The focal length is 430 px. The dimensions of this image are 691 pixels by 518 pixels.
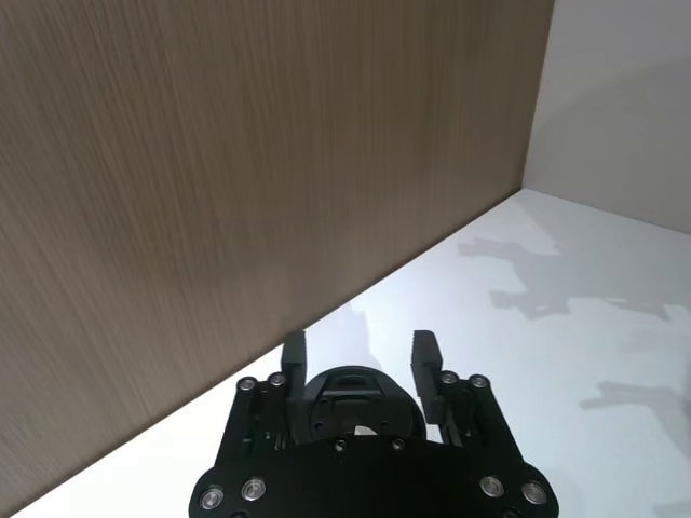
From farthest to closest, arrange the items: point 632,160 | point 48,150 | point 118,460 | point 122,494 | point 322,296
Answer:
point 632,160
point 322,296
point 118,460
point 122,494
point 48,150

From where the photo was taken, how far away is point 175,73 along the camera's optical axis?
285 mm

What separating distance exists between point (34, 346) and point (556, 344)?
0.46 metres

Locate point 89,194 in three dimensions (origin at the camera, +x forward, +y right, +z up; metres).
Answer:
(0.276, -0.168, 0.044)

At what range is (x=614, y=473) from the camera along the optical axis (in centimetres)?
32.4

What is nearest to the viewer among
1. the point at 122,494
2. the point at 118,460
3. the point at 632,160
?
the point at 122,494

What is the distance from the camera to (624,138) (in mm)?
608

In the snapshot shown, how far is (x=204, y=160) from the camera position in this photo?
1.060 ft

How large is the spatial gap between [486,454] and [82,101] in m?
0.28

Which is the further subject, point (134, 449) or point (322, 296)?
point (322, 296)

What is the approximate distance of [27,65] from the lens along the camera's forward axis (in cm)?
23.0

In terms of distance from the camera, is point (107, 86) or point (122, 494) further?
point (122, 494)

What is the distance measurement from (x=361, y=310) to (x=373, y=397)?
235 millimetres

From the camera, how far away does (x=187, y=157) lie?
0.31 m

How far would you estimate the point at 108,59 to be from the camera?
25.5 cm

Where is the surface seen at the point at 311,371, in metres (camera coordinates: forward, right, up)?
(0.423, -0.033, -0.110)

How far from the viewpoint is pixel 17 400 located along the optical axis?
0.967 feet

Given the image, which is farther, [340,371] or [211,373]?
[211,373]

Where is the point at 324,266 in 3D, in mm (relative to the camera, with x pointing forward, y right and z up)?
(467, -22, -5)

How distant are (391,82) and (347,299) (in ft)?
0.82

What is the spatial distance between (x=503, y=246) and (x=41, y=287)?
0.54 m

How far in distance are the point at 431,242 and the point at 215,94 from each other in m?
0.38

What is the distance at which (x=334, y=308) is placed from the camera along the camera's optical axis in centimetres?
50.9
